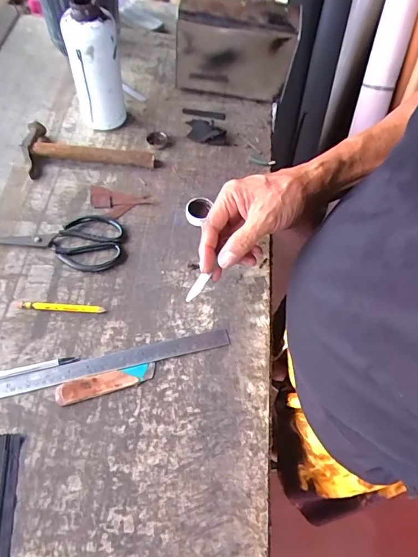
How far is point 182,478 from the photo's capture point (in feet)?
1.573

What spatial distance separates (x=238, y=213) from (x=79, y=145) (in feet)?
1.573

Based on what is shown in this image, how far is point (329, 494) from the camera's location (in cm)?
56.0

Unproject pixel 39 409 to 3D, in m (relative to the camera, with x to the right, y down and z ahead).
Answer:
(-0.221, 0.170, 0.505)

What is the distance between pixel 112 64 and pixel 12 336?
1.628 feet

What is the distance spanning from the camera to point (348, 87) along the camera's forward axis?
1562 mm

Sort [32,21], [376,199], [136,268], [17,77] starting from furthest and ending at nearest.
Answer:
[32,21]
[17,77]
[136,268]
[376,199]

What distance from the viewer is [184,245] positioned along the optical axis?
65.2 centimetres

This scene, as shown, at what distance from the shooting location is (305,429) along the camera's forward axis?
1.764ft

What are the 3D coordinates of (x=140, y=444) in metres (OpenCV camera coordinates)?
(-0.087, 0.212, 0.494)

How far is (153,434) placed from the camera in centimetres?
50.1

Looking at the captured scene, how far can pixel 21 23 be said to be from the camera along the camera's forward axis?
89.7 centimetres

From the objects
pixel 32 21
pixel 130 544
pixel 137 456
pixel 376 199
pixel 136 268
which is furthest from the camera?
pixel 32 21

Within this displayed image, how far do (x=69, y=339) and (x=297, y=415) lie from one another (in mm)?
344

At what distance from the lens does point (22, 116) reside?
2.537ft

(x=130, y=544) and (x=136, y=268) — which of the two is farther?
(x=136, y=268)

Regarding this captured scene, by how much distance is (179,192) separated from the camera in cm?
70.7

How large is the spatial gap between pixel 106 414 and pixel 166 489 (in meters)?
0.120

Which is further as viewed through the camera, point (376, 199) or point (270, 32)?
point (270, 32)

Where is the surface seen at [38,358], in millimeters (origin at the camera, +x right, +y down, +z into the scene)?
(-236, 110, 538)

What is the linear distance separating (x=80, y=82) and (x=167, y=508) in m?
0.683

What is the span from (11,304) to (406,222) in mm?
534

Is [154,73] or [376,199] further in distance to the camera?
[154,73]
